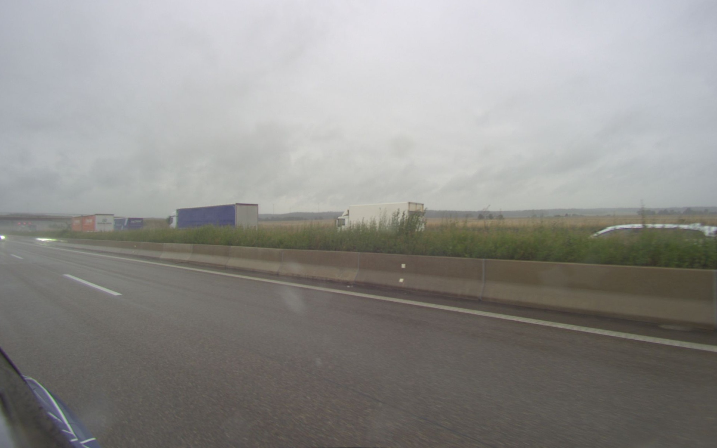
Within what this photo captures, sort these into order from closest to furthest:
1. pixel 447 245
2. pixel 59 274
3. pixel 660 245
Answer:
pixel 660 245 < pixel 447 245 < pixel 59 274

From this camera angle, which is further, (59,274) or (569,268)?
(59,274)

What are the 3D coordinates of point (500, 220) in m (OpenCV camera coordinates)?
(3.27, -0.06, 8.27)

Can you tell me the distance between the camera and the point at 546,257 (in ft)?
23.5

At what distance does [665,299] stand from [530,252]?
2249 mm

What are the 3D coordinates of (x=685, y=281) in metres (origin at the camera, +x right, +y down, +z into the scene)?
(5.05, 0.87, 5.65)

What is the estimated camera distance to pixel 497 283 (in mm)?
7512

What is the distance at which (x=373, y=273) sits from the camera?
31.9 ft

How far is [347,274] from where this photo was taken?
406 inches

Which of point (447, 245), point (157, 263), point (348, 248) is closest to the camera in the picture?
point (447, 245)

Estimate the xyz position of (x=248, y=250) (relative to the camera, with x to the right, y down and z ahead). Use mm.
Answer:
(-3906, 1023, 13962)

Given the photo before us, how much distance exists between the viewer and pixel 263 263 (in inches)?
519

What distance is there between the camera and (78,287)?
1009cm

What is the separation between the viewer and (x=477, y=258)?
789 centimetres

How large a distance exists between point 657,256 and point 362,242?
6512mm

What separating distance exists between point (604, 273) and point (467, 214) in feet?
9.89

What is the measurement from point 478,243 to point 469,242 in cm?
38

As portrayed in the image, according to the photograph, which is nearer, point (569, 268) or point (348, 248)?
point (569, 268)

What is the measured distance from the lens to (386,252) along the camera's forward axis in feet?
32.3

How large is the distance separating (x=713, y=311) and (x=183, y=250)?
18293 millimetres

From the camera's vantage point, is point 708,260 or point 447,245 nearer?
point 708,260

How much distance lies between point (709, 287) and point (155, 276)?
1380 centimetres

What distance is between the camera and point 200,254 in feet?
54.4
